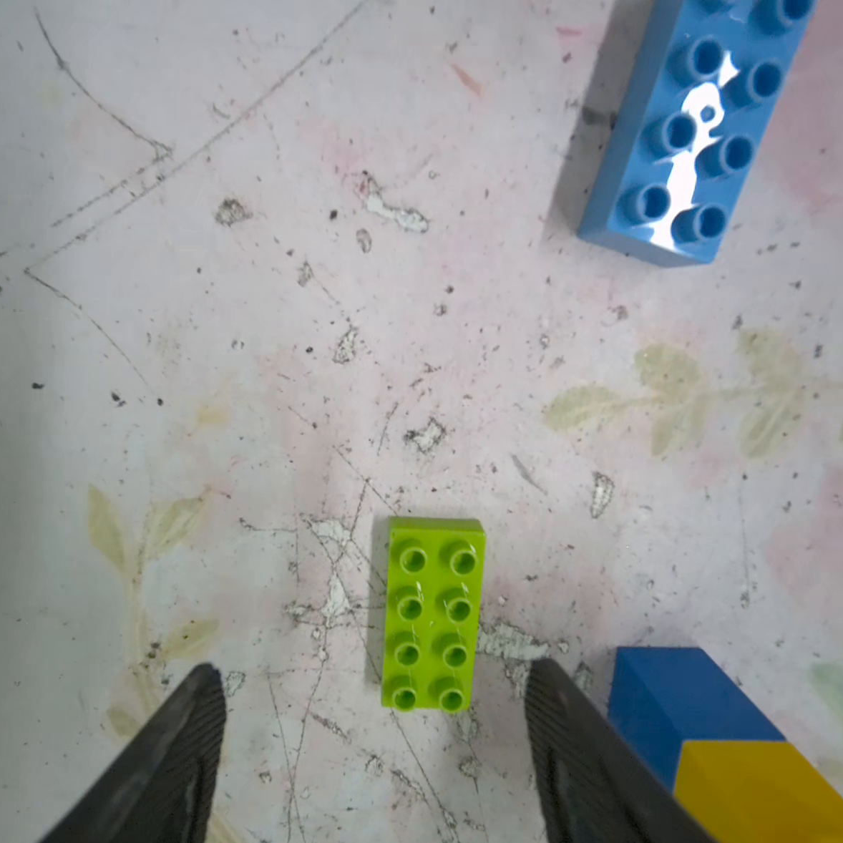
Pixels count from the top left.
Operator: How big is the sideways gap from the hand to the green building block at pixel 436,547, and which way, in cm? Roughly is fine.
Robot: Right by 2 cm
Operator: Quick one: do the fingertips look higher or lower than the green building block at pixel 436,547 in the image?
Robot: Lower
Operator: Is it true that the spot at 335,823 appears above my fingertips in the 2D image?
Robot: No
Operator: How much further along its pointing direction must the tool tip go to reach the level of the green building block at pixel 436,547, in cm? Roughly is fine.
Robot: Approximately 6 cm
